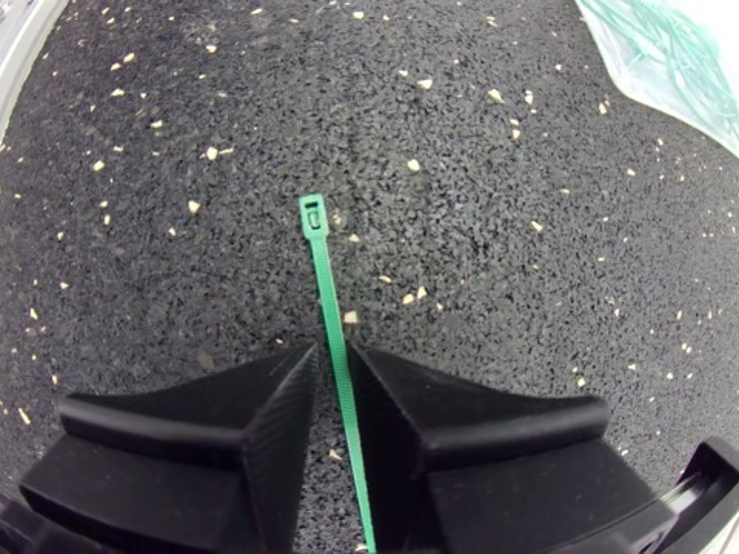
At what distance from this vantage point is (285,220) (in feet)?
0.388

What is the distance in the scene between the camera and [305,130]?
0.400 feet

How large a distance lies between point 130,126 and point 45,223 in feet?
0.204

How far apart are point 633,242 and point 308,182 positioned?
0.492ft

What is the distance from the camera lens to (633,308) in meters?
0.129

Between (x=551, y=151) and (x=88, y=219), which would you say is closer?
(x=88, y=219)

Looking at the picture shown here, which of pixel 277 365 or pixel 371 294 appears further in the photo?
pixel 371 294

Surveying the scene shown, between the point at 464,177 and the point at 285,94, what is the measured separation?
7.7cm

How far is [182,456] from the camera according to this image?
0.036 metres

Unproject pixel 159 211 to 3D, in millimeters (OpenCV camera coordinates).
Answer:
(-79, -24, 114)

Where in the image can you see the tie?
(325, 285)

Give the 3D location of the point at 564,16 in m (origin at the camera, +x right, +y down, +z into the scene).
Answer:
(0.124, -0.154, 0.143)

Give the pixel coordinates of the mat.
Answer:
(553, 277)

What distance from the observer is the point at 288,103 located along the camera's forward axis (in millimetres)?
122

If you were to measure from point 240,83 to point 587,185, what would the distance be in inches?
6.15

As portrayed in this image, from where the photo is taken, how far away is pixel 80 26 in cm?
11.6

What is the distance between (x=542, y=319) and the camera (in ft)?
0.406

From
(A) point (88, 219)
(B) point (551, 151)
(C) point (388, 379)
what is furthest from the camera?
(B) point (551, 151)

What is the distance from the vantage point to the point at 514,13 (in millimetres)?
139
